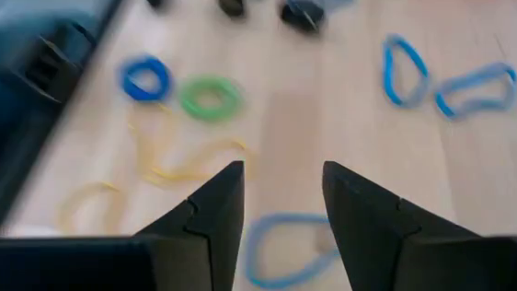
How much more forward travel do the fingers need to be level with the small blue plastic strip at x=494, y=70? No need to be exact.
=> 16 cm
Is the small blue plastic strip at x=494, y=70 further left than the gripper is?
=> no
